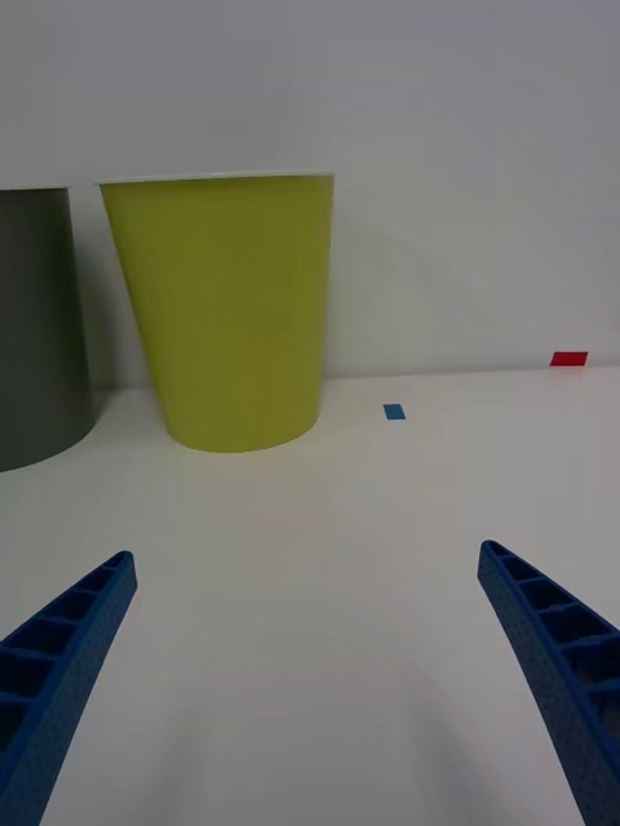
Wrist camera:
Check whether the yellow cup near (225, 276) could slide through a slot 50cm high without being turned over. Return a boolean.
True
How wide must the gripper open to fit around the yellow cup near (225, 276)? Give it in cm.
16.7cm.
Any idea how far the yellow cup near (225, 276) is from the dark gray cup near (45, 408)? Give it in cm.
20.5cm.
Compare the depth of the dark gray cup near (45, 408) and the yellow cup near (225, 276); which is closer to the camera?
The yellow cup.
